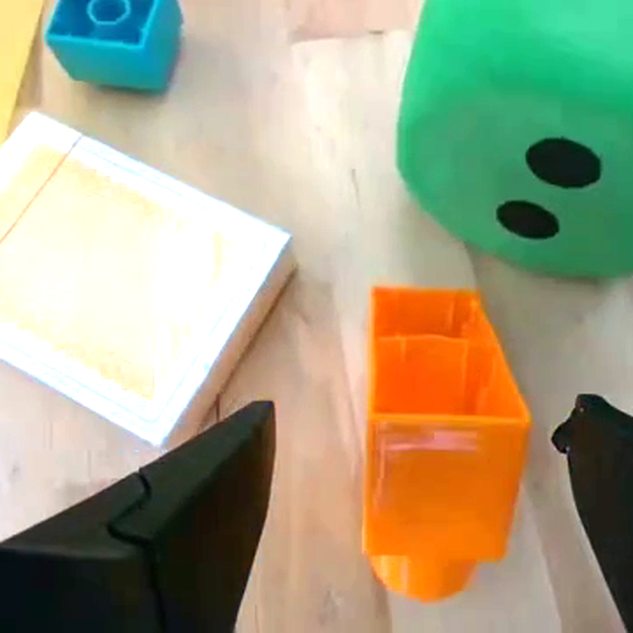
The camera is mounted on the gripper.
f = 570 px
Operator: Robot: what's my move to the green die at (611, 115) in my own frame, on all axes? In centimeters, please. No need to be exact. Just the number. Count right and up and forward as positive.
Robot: 4, 6, 2
